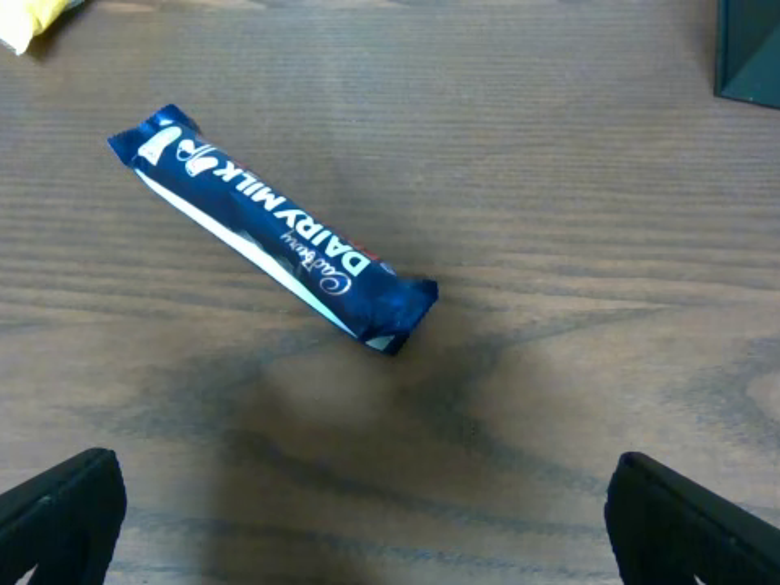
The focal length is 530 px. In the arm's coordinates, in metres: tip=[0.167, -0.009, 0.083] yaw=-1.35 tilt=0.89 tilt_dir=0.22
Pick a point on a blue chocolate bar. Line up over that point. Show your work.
Blue chocolate bar: at (377, 303)
Going straight down, the gripper lands at: (356, 507)
Gap right in the image ≈ 0.007 m
Gap up in the image ≈ 0.067 m
Image right, in the arm's axes = (cos(yaw), sin(yaw)) = (cos(-1.35), sin(-1.35)) = (0.219, -0.976)
Image up, in the arm's axes = (-sin(yaw), cos(yaw)) = (0.976, 0.219)
Move = gap right · image right + gap up · image up = 0.007 · (0.219, -0.976) + 0.067 · (0.976, 0.219) = (0.067, 0.008) m
Goal = tip + move = (0.167, -0.009) + (0.067, 0.008) = (0.234, -0.001) m
Distance to move = √(0.067² + 0.008²) = 0.067 m
Lined up to begin with (within 0.02 m)? 0.067 ≥ 0.02, so no
